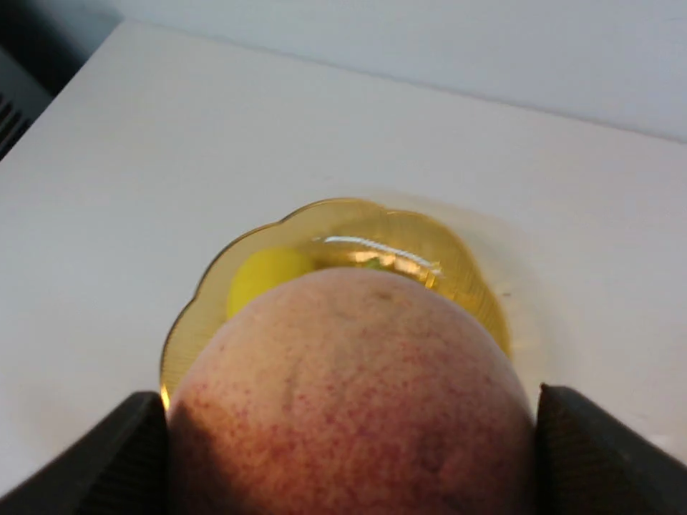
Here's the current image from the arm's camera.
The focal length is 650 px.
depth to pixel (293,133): 24.8 inches
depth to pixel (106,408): 20.6 inches
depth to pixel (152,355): 21.2 inches
